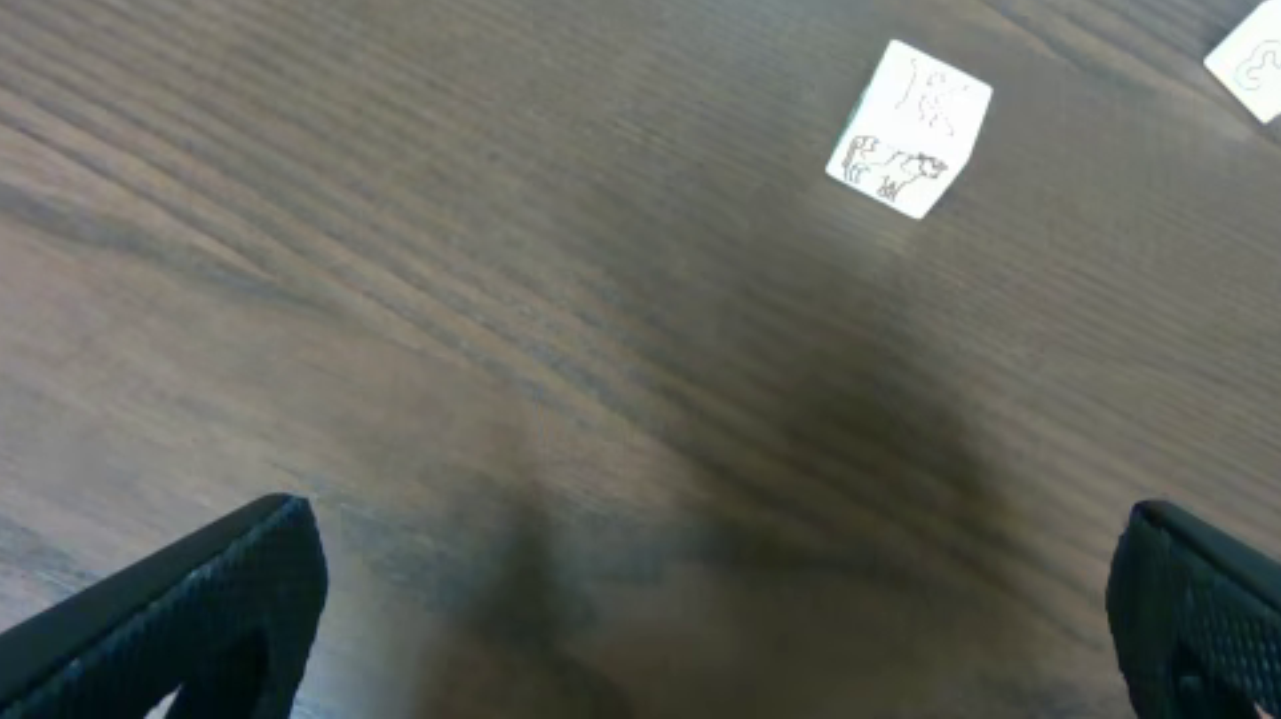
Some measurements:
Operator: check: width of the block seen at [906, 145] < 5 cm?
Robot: Yes
